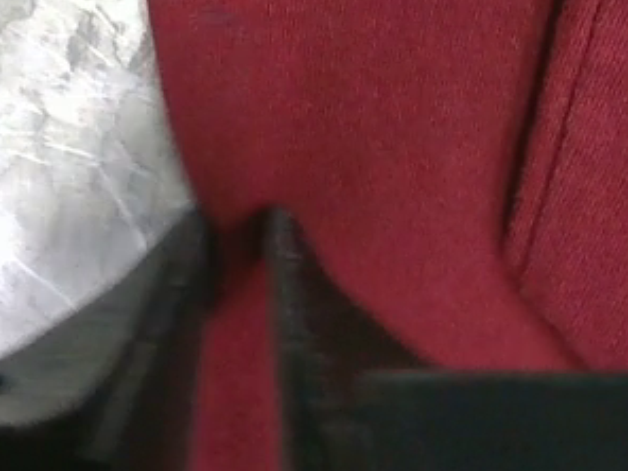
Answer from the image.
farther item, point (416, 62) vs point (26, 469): Point (416, 62).
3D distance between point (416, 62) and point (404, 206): 26 millimetres.
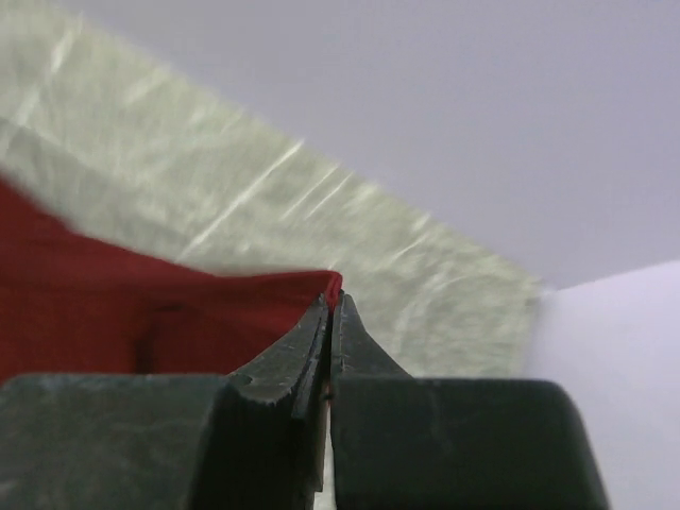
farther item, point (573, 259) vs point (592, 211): Point (573, 259).
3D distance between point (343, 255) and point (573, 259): 256 millimetres.
